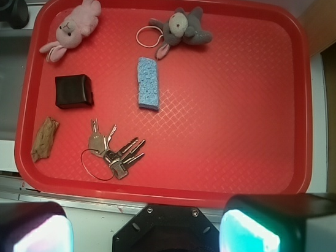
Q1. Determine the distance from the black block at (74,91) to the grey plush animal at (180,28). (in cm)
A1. 17.6 cm

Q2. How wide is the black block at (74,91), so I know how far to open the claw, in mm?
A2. 53 mm

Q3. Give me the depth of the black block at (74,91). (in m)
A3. 0.295 m

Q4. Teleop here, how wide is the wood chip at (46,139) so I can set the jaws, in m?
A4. 0.027 m

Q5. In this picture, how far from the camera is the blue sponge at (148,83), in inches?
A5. 11.7 in

